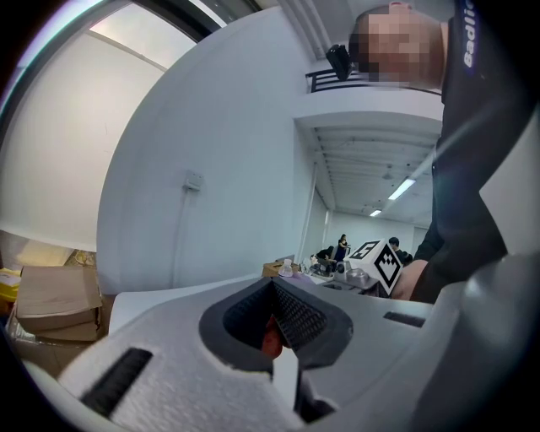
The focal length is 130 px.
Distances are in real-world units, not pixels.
As the crow flies, point (158, 183) to point (335, 114) is 1665 mm.
Relative to the camera, point (243, 126) sits at a depth of 765 mm.
The actual distance between point (283, 109) and point (243, 126) is close to 772 mm.
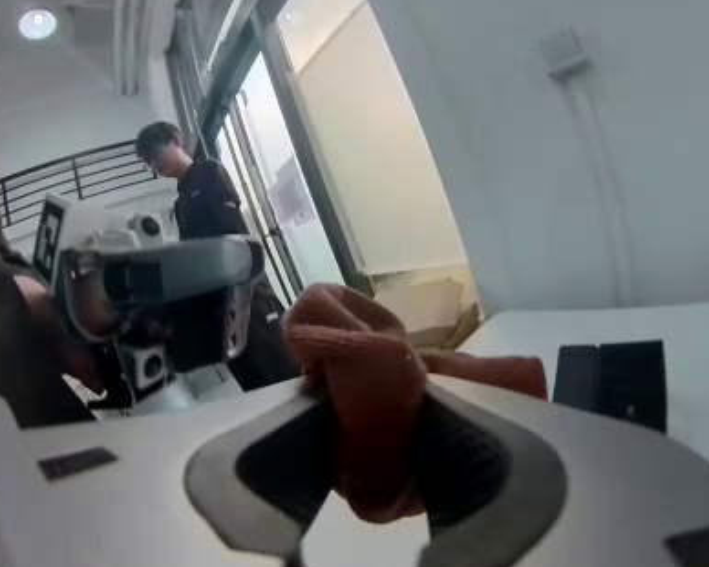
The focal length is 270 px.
As the crow flies, point (377, 222) to point (254, 211) is 1237 mm.
Relative to the camera, point (377, 222) sits at a depth of 1341 mm.
The actual distance between point (295, 211) and point (273, 183) is close to 303 mm.
